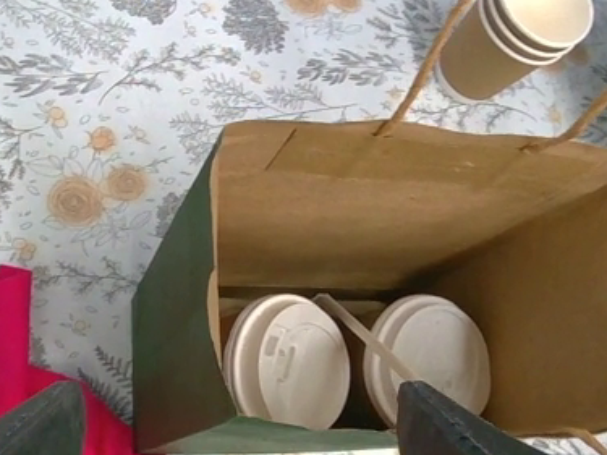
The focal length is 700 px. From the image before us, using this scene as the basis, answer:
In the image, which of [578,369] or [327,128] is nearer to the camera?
[327,128]

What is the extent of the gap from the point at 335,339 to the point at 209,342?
177 millimetres

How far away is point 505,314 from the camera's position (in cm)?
42.8

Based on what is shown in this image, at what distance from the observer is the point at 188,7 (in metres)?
0.598

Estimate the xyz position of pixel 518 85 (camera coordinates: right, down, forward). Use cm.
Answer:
(20.7, -13.6, 70.8)

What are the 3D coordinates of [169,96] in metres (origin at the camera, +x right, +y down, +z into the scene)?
(-0.108, -0.104, 0.562)

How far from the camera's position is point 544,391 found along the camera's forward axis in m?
0.391

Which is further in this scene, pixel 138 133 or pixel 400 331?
pixel 138 133

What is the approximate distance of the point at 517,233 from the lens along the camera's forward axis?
1.356 feet

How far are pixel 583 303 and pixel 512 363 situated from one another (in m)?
0.071

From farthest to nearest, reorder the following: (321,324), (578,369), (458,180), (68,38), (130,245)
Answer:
(68,38)
(130,245)
(321,324)
(578,369)
(458,180)

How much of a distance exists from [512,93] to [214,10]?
0.298 m

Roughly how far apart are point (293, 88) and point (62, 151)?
0.204 meters

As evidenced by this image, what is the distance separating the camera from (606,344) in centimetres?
35.1

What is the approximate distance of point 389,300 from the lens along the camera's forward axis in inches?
20.99

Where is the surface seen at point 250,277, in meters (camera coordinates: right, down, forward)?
(-0.036, 0.033, 0.455)

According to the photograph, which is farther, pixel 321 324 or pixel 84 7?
pixel 84 7

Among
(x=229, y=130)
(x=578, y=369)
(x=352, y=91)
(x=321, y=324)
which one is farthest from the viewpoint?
(x=352, y=91)

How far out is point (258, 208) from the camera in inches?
13.72

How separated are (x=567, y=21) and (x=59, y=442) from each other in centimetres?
56.3

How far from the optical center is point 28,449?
10.4 cm

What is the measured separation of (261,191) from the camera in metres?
0.333

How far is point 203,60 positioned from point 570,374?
0.376 metres
